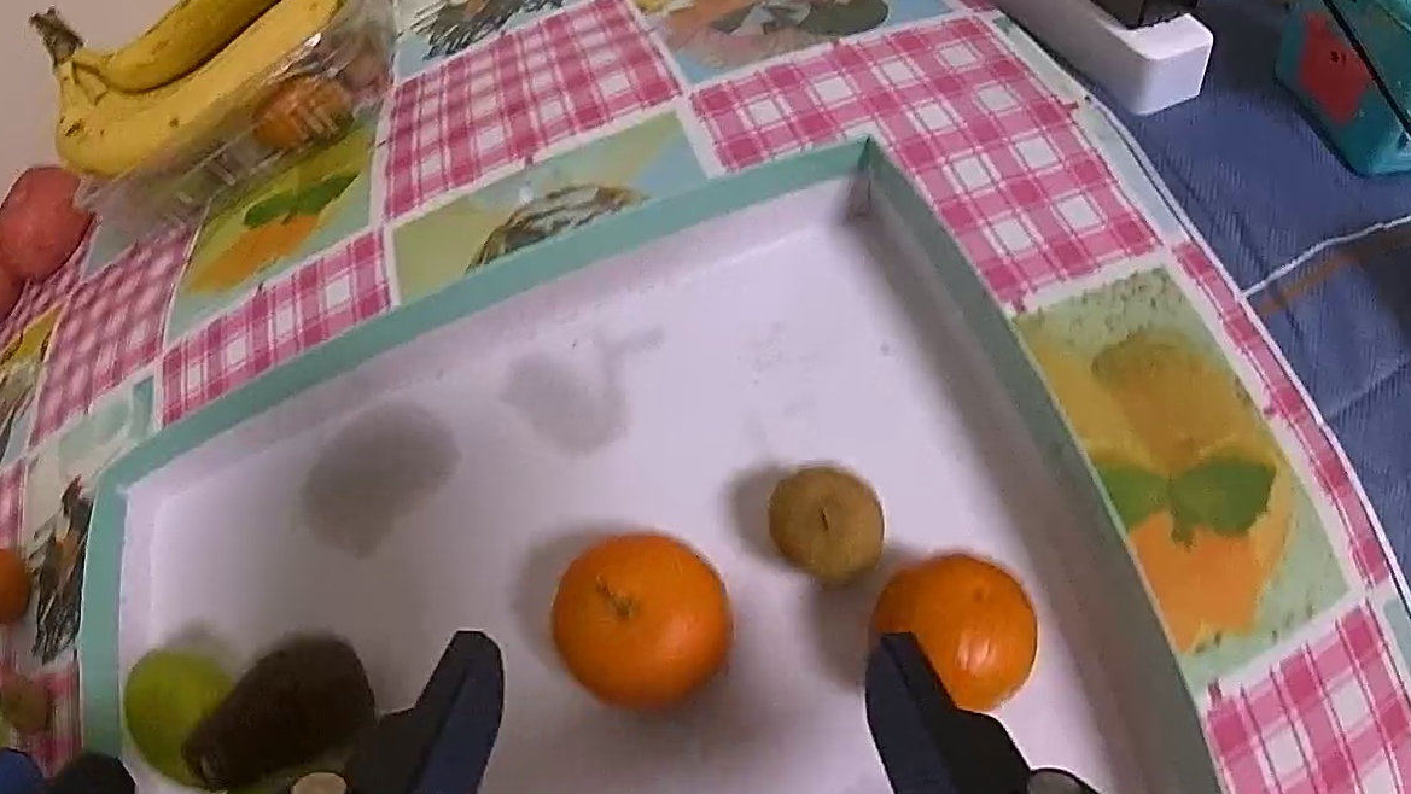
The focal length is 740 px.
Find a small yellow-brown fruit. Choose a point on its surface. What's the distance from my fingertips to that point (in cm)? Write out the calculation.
Where the fingertips would meet: pixel (684, 659), depth ~ 12.9 cm
Small yellow-brown fruit: pixel (824, 524), depth ~ 15.7 cm
Forward = object depth - fingertip depth = 15.7 - 12.9 = 2.8 cm
Right of the fingertips ~ 3.0 cm
Down from the fingertips ~ -2.2 cm
Straight-line distance = sqrt(forward**2 + right**2 + down**2) = sqrt(2.8**2 + 3.0**2 + (-2.2)**2) = 4.7 cm
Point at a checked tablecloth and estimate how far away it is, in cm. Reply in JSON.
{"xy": [804, 27], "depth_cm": 25.4}
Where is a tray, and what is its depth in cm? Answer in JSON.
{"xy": [876, 256], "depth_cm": 20.8}
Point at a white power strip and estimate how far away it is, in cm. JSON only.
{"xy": [1083, 13], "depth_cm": 21.1}
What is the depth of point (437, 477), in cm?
21.1
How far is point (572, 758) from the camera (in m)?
0.17
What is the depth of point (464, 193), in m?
0.25
